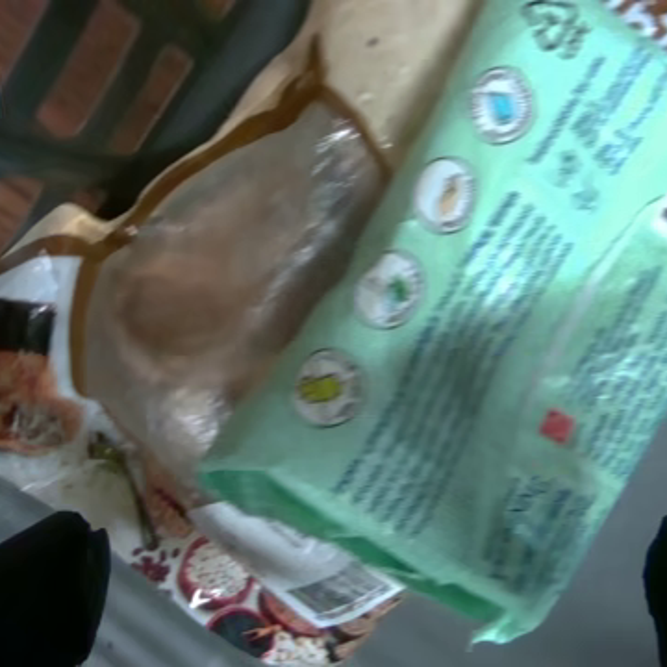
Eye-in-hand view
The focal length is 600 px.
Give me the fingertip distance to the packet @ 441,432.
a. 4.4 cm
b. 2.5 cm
b. 2.5 cm
